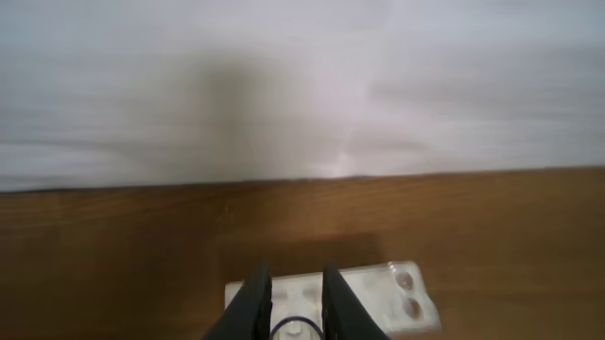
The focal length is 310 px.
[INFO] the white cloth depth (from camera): 0.272 m
